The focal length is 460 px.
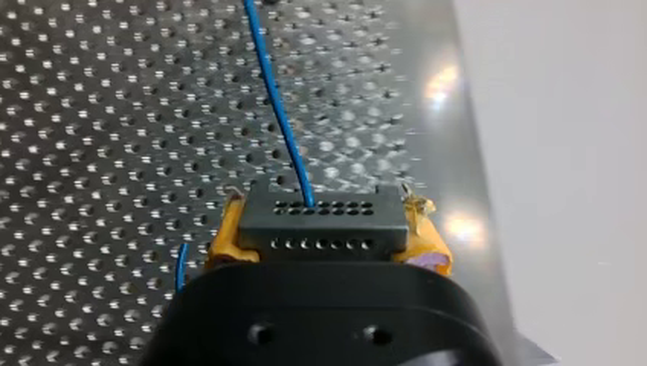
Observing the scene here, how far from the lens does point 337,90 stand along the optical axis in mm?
350

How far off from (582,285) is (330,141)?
0.226 meters

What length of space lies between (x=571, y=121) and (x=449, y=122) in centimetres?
9.8

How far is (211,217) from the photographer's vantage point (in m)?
0.343

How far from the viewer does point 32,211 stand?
33.9cm

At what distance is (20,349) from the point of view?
0.335 metres

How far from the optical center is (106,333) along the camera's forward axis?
343mm

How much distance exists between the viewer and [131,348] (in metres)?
0.343

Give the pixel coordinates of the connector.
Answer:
(321, 224)

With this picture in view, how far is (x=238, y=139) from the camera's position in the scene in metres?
0.348

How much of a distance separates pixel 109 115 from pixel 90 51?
2.04 inches

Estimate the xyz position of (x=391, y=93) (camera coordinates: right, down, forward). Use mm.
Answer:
(51, -78, 352)

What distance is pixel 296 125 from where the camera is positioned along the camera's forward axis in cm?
35.1

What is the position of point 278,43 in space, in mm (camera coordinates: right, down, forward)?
(-36, -118, 355)

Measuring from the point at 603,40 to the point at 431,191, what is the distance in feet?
0.606
